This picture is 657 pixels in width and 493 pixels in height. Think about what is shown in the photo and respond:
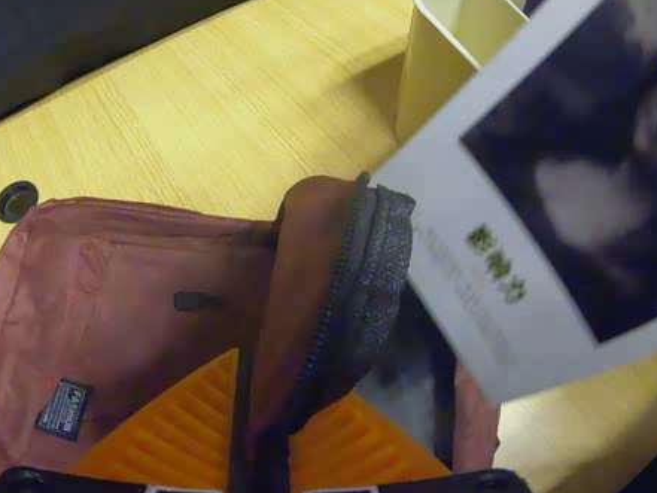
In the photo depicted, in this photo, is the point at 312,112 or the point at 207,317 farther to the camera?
the point at 312,112

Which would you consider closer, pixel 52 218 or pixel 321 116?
pixel 52 218

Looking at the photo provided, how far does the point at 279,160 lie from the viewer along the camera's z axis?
457 millimetres

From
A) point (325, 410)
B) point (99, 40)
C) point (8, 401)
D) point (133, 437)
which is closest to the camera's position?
point (133, 437)

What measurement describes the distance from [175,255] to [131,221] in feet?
0.139

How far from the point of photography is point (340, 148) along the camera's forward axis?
1.531ft

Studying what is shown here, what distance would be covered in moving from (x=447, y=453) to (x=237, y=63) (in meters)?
0.499

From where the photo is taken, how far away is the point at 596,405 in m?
0.381

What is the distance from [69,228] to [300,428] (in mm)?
274

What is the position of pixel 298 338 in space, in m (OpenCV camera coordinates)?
(-0.007, 0.029, 0.129)

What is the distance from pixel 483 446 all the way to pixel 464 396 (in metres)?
0.052

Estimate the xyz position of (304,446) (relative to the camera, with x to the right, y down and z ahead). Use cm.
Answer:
(-0.3, 5.3, 10.2)

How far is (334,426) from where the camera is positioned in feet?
0.364

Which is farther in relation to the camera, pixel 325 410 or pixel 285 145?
pixel 285 145

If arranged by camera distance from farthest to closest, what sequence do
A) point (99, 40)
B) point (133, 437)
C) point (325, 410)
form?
point (99, 40) > point (325, 410) > point (133, 437)

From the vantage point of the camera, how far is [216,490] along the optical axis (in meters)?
0.082

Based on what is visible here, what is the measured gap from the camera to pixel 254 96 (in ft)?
1.595

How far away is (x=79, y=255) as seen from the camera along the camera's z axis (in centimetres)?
30.7

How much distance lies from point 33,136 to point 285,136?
291 millimetres

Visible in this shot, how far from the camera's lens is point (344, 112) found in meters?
0.486

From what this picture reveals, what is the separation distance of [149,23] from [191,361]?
1.371 feet

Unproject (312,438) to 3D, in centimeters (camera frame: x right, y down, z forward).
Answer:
(-0.2, 5.2, 10.5)

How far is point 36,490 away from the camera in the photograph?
6.4 cm
